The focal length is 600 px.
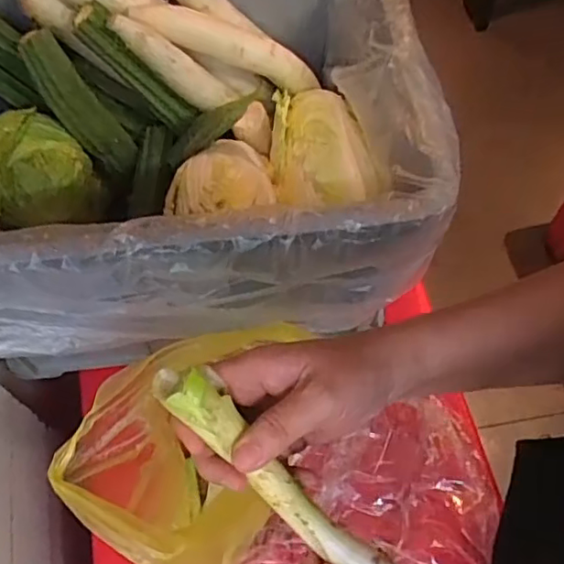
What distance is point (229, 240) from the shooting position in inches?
20.05

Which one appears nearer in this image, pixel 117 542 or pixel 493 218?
pixel 117 542

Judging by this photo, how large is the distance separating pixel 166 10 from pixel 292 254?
12.85 inches

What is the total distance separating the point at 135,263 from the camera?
1.669 ft

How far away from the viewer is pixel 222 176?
64.8 centimetres

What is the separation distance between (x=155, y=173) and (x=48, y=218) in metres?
0.152

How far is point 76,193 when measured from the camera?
68.2 cm

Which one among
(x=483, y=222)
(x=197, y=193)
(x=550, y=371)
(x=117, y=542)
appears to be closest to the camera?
(x=550, y=371)

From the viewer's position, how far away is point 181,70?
0.666 metres

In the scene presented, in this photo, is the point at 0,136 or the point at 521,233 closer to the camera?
the point at 0,136

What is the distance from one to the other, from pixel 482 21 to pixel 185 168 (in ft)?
4.561

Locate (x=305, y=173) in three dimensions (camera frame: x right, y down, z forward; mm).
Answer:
(23, -113, 639)

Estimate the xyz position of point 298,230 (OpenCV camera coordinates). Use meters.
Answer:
(0.013, -0.043, 0.516)

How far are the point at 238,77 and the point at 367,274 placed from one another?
0.321 meters

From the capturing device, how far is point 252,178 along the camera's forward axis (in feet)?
2.138

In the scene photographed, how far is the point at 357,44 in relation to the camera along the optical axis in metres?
0.693

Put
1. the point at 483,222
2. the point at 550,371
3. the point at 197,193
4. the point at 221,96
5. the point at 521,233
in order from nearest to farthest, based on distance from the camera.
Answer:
the point at 550,371 < the point at 197,193 < the point at 221,96 < the point at 521,233 < the point at 483,222

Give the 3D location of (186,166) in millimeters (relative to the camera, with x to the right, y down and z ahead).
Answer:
(-108, -129, 672)

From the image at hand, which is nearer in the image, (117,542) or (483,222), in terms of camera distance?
(117,542)

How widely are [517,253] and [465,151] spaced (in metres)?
0.382

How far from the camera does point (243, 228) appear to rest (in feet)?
1.686

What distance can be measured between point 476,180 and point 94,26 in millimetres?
1520

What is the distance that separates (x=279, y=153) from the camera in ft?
2.258
